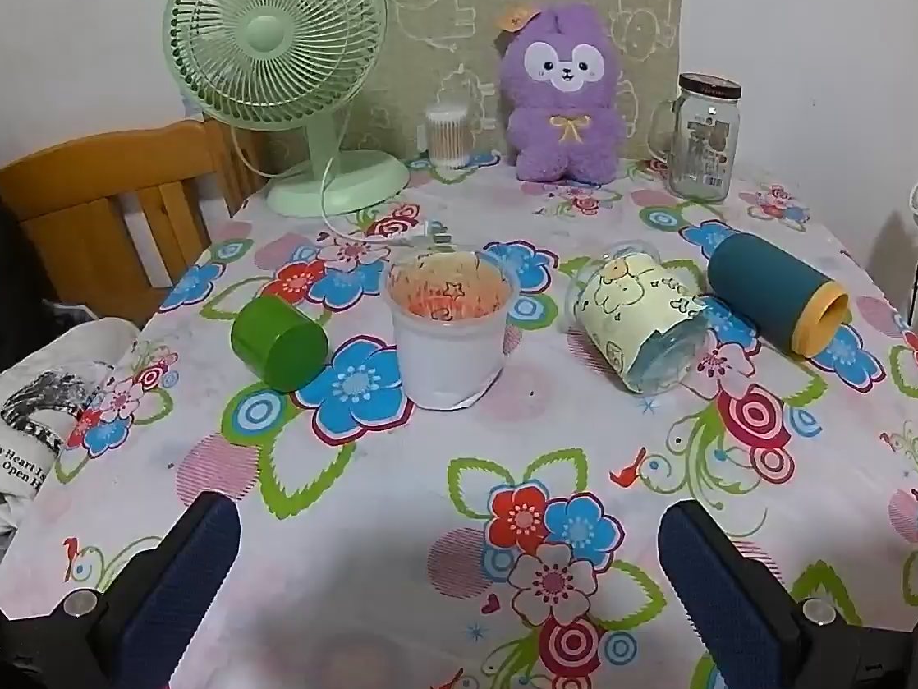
Prompt: With x increasing toward the image's left edge, which of the green cup @ column 278, row 342 or the purple plush toy has the smaller x?
(a) the green cup (b) the purple plush toy
Response: b

Prompt: Which would take fewer copies to span the length of a table: the green cup @ column 278, row 342 or the purple plush toy?
(a) the green cup (b) the purple plush toy
Response: b

Prompt: After an up-down flip of the picture, where would the cotton-swab jar sit relative to the green desk fan: left or right?
(a) left (b) right
Response: b

Prompt: Pulled directly away from the camera, would the purple plush toy lead the way ahead of the translucent white cup @ column 449, row 329?
(a) no (b) yes
Response: b

Prompt: From the camera's view, is the claim 'the translucent white cup @ column 449, row 329 is not left of the green desk fan' mistaken?
(a) no (b) yes
Response: a

Prompt: To line the green cup @ column 278, row 342 up vertically with the purple plush toy in the picture, must the green cup @ column 278, row 342 slide to the right?
(a) yes (b) no
Response: a

